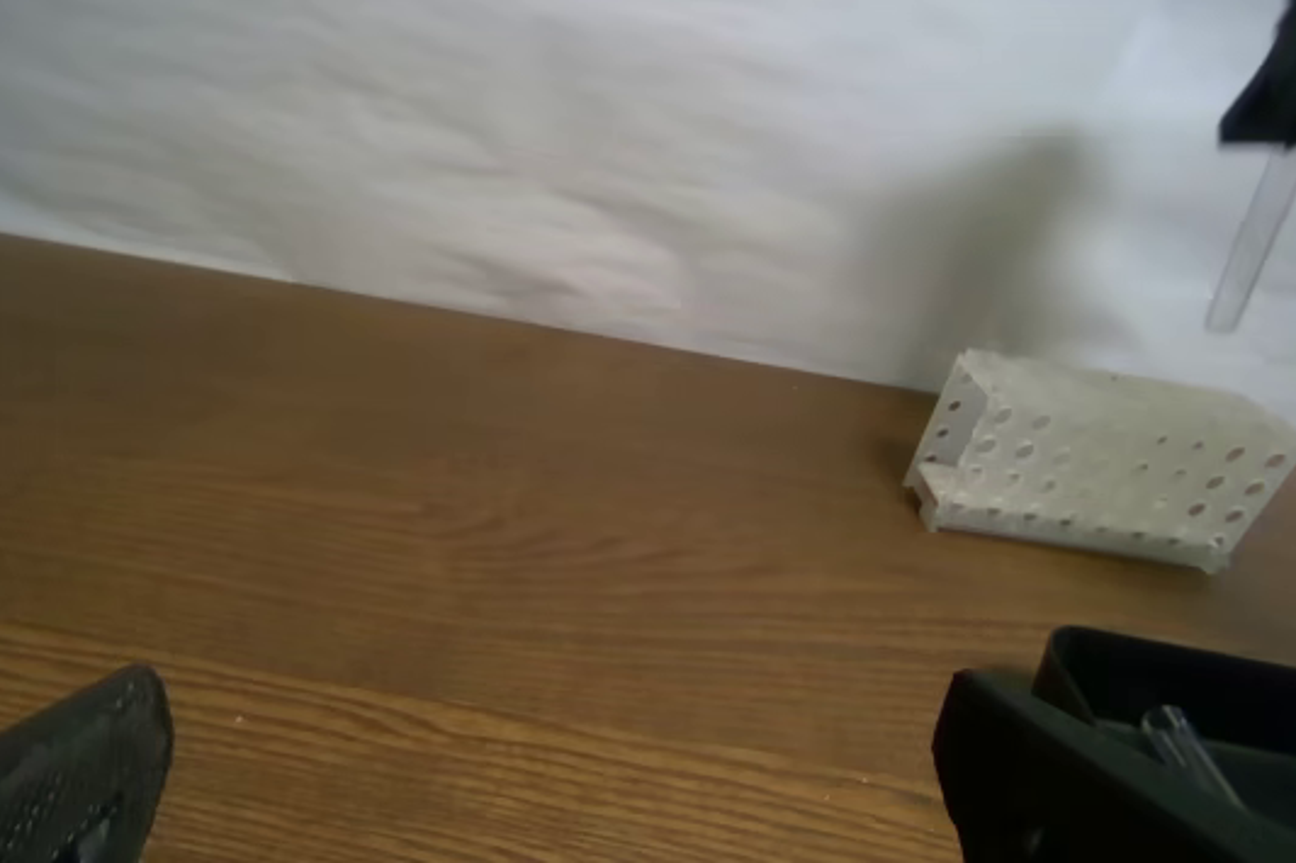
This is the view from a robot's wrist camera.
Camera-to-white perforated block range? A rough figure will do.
about 0.44 meters
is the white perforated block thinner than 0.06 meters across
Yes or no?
no
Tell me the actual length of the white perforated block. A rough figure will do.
about 0.20 meters
